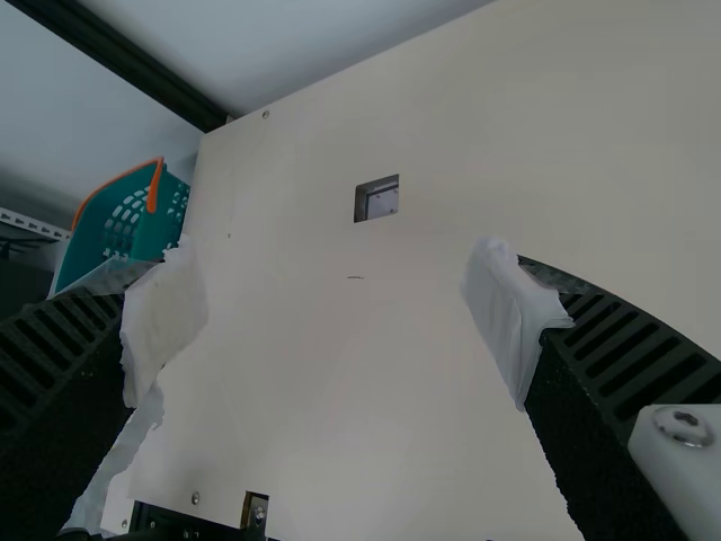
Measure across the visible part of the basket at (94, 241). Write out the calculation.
True size: about 26.4 cm
Edges: (64, 252), (188, 195)
Size in pixels = sqrt((188 - 64)^2 + (252 - 195)^2) = 136 px
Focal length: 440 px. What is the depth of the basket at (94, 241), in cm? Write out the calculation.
Distance from the camera = focal length * true size / size in pixels = 440 * 26.4 / 136 = 85.4 cm
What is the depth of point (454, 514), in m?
0.380
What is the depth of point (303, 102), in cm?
66.5
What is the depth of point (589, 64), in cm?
42.8
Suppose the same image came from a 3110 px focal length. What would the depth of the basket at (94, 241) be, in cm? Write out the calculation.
Distance from the camera = focal length * true size / size in pixels = 3110 * 26.4 / 136 = 603.7 cm
